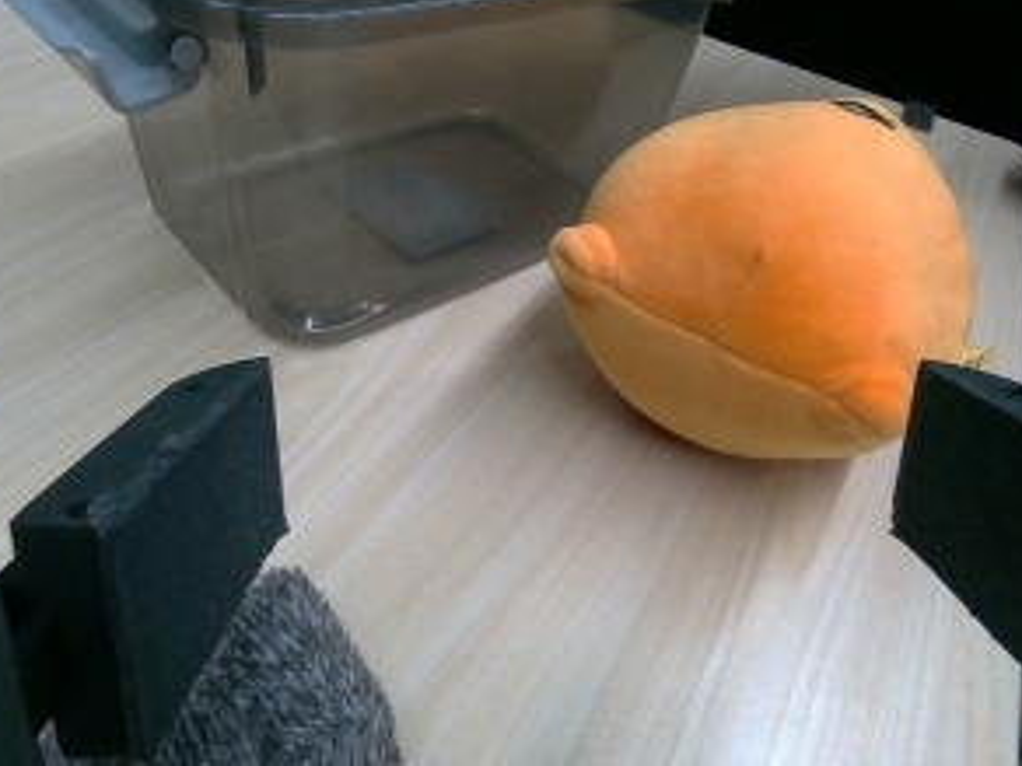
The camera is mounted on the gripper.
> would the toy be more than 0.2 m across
no
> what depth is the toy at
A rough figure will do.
0.21 m
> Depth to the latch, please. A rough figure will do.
0.20 m
